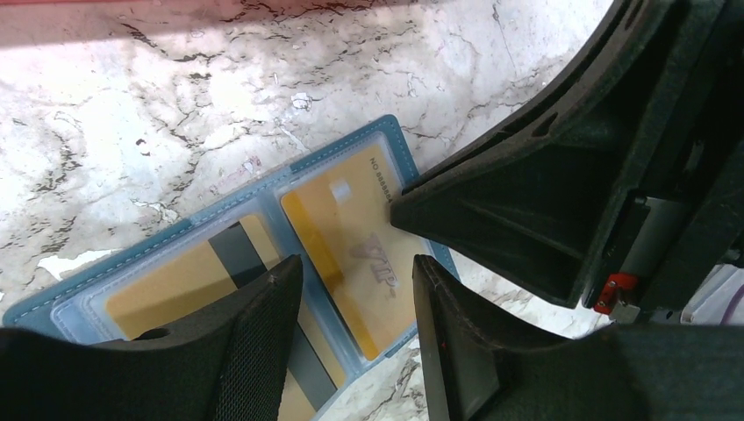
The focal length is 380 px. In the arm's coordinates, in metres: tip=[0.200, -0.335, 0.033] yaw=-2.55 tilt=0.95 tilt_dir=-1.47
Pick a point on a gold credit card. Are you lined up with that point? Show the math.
Gold credit card: pixel (362, 252)
Going straight down, the gripper lands at: (337, 256)
Gap right in the image ≈ 0.013 m
Gap up in the image ≈ 0.001 m
Image right, in the arm's axes = (cos(yaw), sin(yaw)) = (cos(-2.55), sin(-2.55)) = (-0.830, -0.558)
Image up, in the arm's axes = (-sin(yaw), cos(yaw)) = (0.558, -0.830)
Move = gap right × image right + gap up × image up = 0.013 × (-0.830, -0.558) + 0.001 × (0.558, -0.830) = (-0.010, -0.008) m
Goal = tip + move = (0.200, -0.335) + (-0.010, -0.008) = (0.190, -0.343) m
Length of the move = √((-0.010)² + (-0.008)²) = 0.013 m
Lined up (within 0.02 m)? 0.013 < 0.02, so yes
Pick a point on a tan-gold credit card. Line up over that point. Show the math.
Tan-gold credit card: pixel (231, 259)
Going straight down, the gripper lands at: (337, 256)
Gap right in the image ≈ -0.044 m
Gap up in the image ≈ 0.004 m
Image right, in the arm's axes = (cos(yaw), sin(yaw)) = (cos(-2.55), sin(-2.55)) = (-0.830, -0.558)
Image up, in the arm's axes = (-sin(yaw), cos(yaw)) = (0.558, -0.830)
Move = gap right × image right + gap up × image up = -0.044 × (-0.830, -0.558) + 0.004 × (0.558, -0.830) = (0.039, 0.021) m
Goal = tip + move = (0.200, -0.335) + (0.039, 0.021) = (0.239, -0.314) m
Length of the move = √(0.039² + 0.021²) = 0.044 m
Lined up already (within 0.02 m)? 0.044 ≥ 0.02, so no
